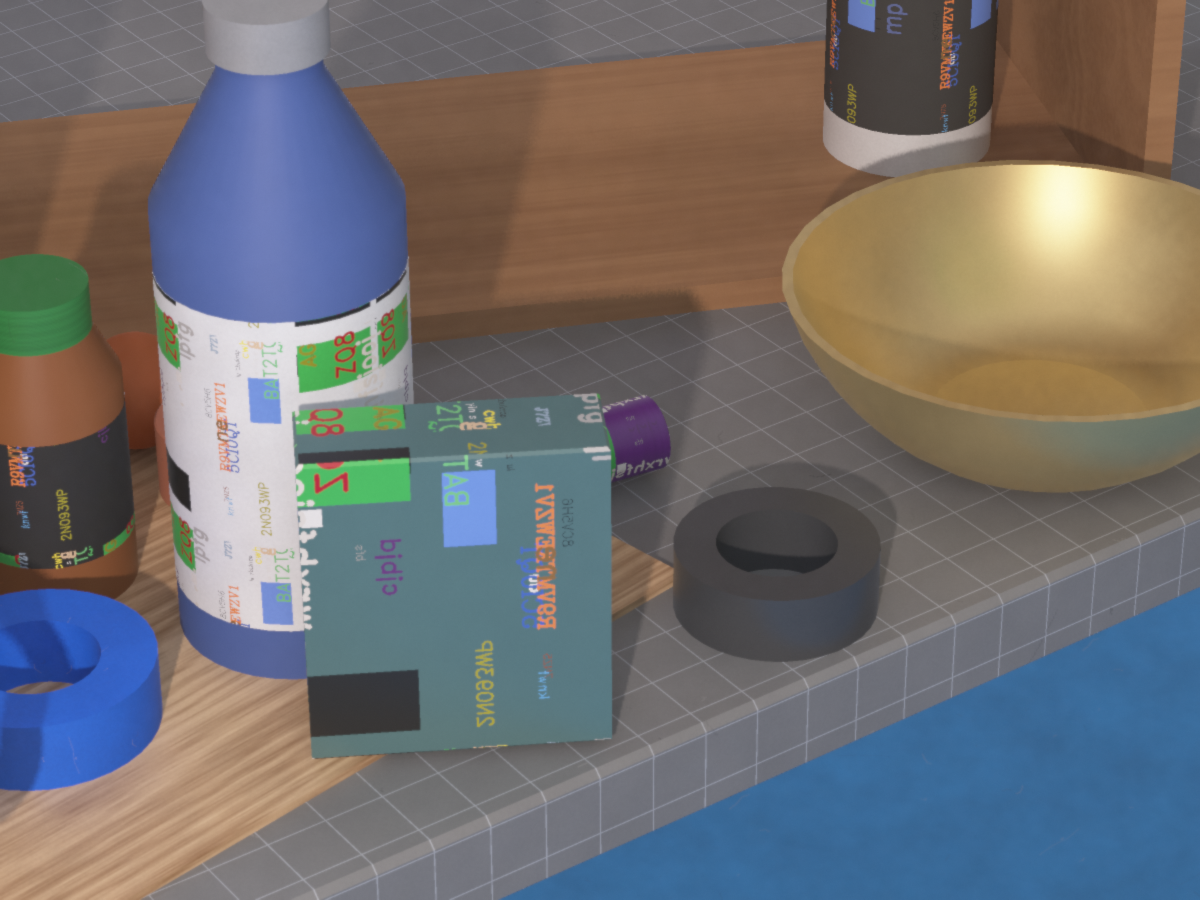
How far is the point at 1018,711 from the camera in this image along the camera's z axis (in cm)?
243.7

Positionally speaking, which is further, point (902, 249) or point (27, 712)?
point (902, 249)

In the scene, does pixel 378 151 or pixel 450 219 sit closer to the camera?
pixel 378 151

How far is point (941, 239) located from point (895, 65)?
81mm

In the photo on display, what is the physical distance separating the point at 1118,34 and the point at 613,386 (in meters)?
0.195

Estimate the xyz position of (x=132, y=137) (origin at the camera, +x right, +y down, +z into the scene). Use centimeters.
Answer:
(-15.0, -10.0, 118.6)

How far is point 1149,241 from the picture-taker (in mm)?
1078

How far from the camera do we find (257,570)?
925 mm

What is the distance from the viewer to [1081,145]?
1169mm

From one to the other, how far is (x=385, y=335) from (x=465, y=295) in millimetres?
194

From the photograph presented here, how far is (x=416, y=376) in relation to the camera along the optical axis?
1075mm

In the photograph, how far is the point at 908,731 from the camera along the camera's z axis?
2.418 m

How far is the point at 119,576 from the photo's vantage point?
0.972 metres

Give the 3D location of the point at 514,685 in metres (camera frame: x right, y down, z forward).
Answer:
(-0.021, 0.058, 0.906)

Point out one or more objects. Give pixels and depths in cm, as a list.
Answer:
- box (455,574): 88.7 cm
- bottle (267,314): 88.5 cm

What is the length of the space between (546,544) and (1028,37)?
39.2 centimetres

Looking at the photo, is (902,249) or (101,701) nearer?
(101,701)

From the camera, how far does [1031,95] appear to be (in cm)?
120.8
